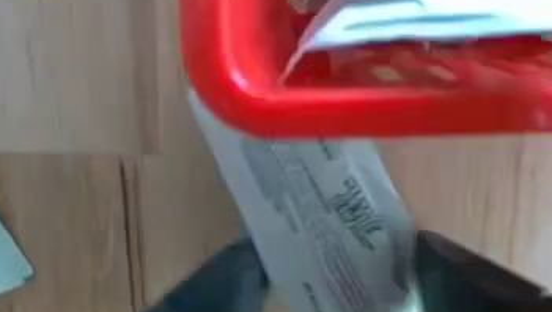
### Find the depth of the packet near x=327, y=248. (Unit: centimetres)
The camera is 10.9 cm from the packet near x=327, y=248.

### Report the depth value at the spot at pixel x=90, y=278. (Unit: centimetres)
11.3 cm, roughly.

### need distance the spot at pixel x=274, y=48 to the packet near x=327, y=248
(Unit: centimetres)
5.9 cm or so.

### please estimate depth for the spot at pixel x=392, y=303
(Unit: centimetres)
Around 11.1 cm.

### Can you tell how far the spot at pixel x=80, y=87 is from the camera in centimetres?
Roughly 10.8 cm from the viewpoint.

### Depth comparison between the spot at pixel x=274, y=48 and the spot at pixel x=414, y=189: which is farther?
Probably the spot at pixel x=414, y=189.

### Quick one: depth of the spot at pixel x=249, y=159 in centimetres?
10.8 cm.

### How far into the scene is the spot at pixel x=92, y=71, counting from the camera in centimetres?
Somewhere near 10.8 cm.

